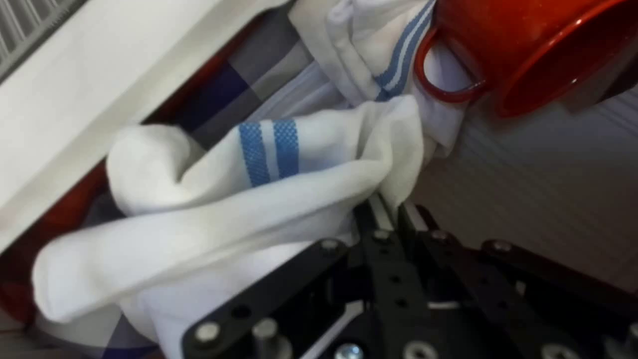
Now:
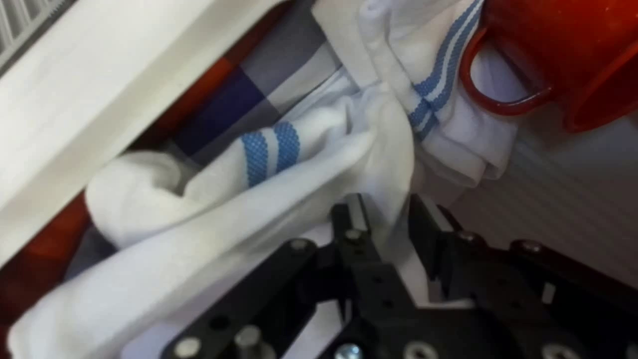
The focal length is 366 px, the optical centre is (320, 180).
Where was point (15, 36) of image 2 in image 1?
[27, 34]
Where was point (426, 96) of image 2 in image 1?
[385, 87]
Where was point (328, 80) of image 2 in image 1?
[302, 72]
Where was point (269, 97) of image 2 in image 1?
[252, 87]
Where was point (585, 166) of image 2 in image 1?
[527, 147]
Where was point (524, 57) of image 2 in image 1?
[466, 54]
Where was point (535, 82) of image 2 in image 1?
[475, 74]
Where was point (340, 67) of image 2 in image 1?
[311, 61]
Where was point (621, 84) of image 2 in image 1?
[542, 77]
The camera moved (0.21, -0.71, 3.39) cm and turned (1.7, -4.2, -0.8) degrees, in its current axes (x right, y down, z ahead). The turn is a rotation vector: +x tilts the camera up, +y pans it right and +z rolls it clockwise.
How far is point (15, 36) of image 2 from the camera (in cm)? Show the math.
In image 1: (27, 34)
Lens distortion: small
Corrected for the turn = (27, 34) rotated by (-1.7, 4.2, 0.8) degrees = (73, 50)
Parallax in x = 73 - 15 = 58 px
Pixels from centre = 73 - 320 = -247 px
Depth = (focal length · move right - pixels from centre · move ahead) / parallax = (366 · 0.21 - (-247) · 3.39) / 58 = (76.86 - (-837.33)) / 58 = 914.19 / 58 = 15.8 cm
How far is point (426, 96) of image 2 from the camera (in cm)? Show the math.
In image 1: (385, 87)
Lens distortion: small
Corrected for the turn = (385, 87) rotated by (-1.7, 4.2, 0.8) degrees = (414, 98)
Parallax in x = 414 - 426 = -12 px
Pixels from centre = 414 - 320 = 94 px
Depth = (focal length · move right - pixels from centre · move ahead) / parallax = (366 · 0.21 - 94 · 3.39) / (-12) = (76.86 - 318.66) / (-12) = -241.8 / (-12) = 20.2 cm
